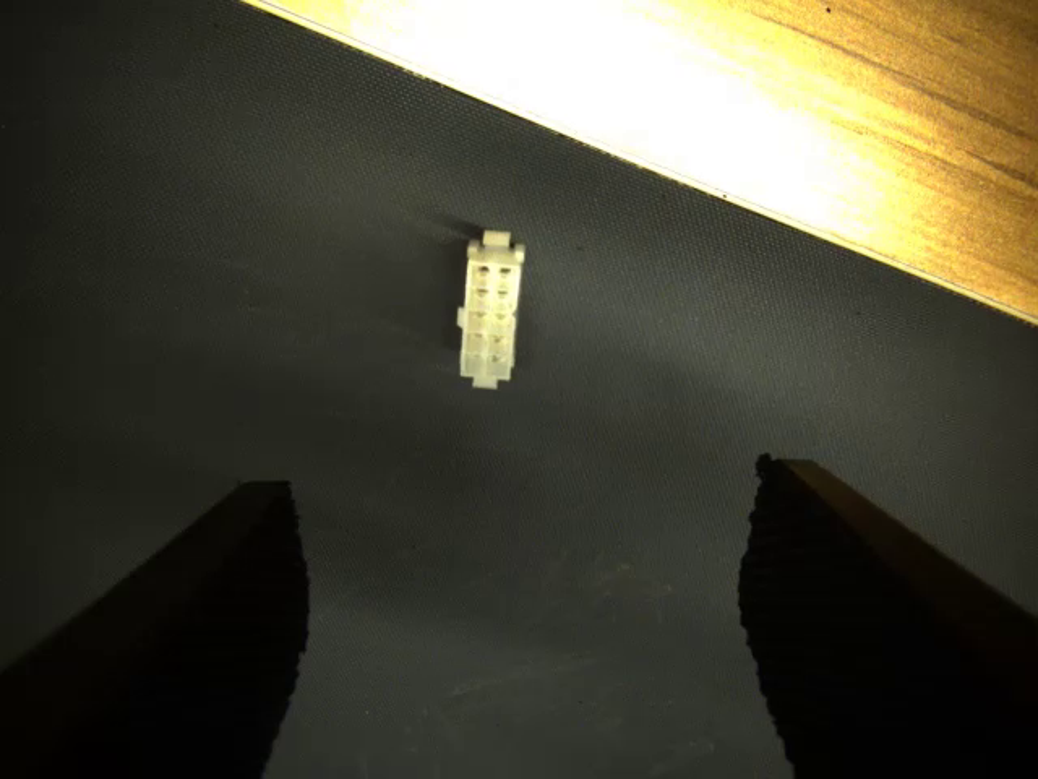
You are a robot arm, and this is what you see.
### What's the depth of the white terminal at (492, 309) in this frame in cm? Digits only.
18.0

### How distant is the white terminal at (492, 309) from the black mat at (195, 244) in cm? Digits only.
5.6

### I want to know how far the black mat at (195, 244) is from the camera. (in cm) Digits only.
18.2

### What's the real length of the white terminal at (492, 309), longest dimension in cm? Digits only.
2.9

